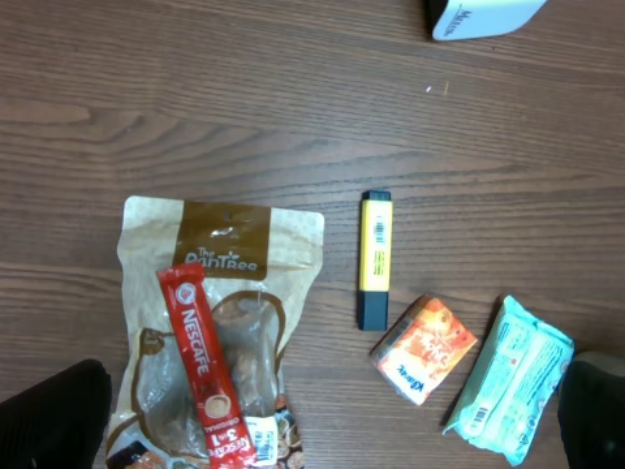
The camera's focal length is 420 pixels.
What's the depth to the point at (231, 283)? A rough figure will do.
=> about 318 mm
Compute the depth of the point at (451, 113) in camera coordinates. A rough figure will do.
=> about 372 mm
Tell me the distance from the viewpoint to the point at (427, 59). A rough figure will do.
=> about 369 mm
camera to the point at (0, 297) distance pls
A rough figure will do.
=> about 325 mm
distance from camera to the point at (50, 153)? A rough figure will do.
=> about 329 mm
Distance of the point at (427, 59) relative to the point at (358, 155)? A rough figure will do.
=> about 108 mm
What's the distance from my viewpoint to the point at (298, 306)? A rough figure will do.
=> about 346 mm
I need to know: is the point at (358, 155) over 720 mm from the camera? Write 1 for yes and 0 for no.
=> 0
